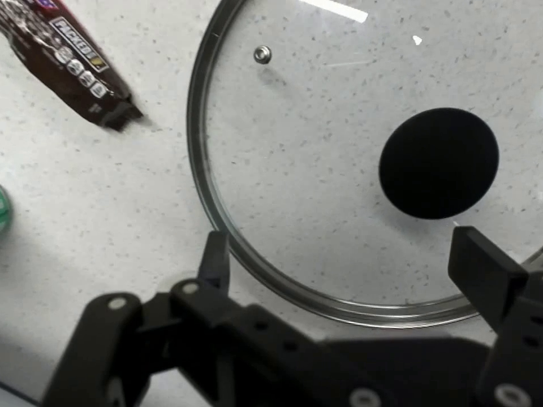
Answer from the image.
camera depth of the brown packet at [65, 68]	23.3 cm.
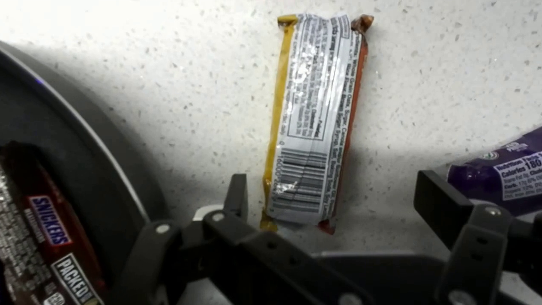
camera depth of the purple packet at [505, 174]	15.4 cm.
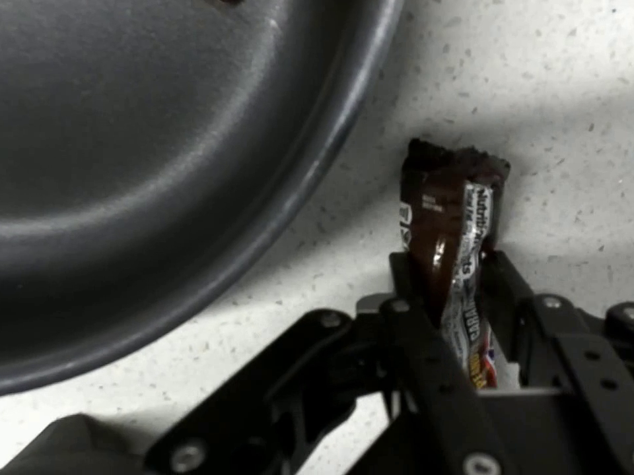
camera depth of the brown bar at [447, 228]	14.3 cm.
